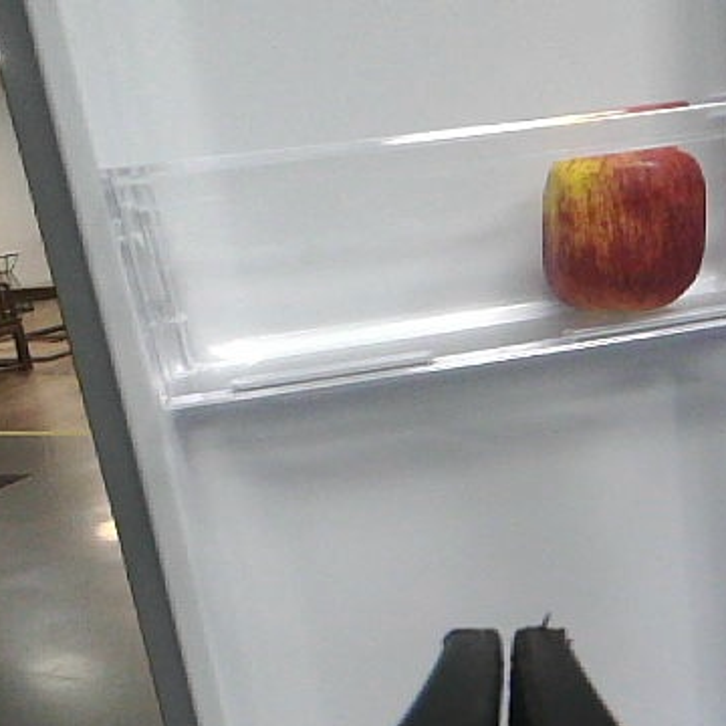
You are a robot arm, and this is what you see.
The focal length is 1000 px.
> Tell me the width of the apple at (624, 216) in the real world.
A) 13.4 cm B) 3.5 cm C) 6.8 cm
C
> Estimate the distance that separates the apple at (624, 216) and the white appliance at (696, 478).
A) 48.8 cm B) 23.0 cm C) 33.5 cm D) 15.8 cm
D
